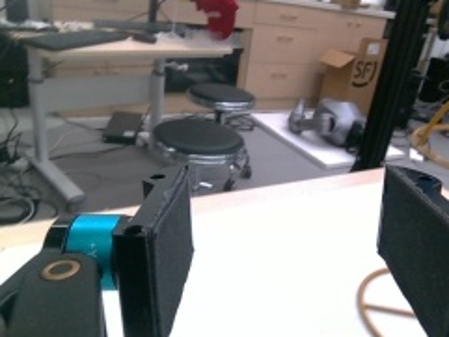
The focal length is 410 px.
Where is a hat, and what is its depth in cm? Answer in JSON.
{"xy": [217, 2], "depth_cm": 167.5}
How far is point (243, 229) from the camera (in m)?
0.502
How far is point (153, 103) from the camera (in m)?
2.114
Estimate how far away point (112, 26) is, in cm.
173.0
